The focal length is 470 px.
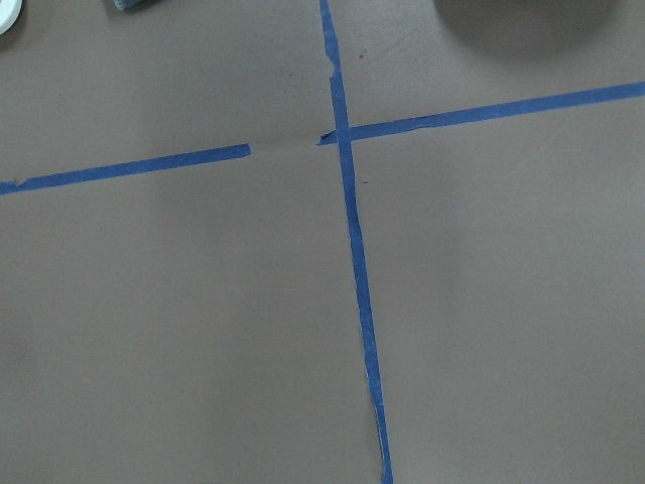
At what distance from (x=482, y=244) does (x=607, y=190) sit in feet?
0.313

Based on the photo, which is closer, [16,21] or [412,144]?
[412,144]

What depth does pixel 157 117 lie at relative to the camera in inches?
14.37

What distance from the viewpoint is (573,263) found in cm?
33.2

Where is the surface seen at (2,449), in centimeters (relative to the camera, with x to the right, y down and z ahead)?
(-25.7, 16.7, 37.0)

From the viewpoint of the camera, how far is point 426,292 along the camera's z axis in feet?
1.122

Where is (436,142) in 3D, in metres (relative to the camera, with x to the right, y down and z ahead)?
(0.084, -0.072, 0.344)

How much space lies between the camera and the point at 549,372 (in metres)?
0.332

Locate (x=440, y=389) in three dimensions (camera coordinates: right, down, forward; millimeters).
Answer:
(85, 108, 339)

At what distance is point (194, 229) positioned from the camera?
36.0cm

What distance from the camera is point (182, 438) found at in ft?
1.169

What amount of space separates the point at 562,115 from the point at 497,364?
0.610 ft

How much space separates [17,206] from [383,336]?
308 millimetres

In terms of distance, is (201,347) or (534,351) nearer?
(534,351)

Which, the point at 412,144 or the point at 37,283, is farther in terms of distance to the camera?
the point at 37,283

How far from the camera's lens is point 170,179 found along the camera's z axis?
36.3cm

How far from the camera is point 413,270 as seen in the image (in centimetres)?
34.3

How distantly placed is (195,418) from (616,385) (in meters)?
0.307

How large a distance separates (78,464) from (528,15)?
19.02 inches

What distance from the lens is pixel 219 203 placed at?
1.176 feet

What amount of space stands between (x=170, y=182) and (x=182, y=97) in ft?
0.219
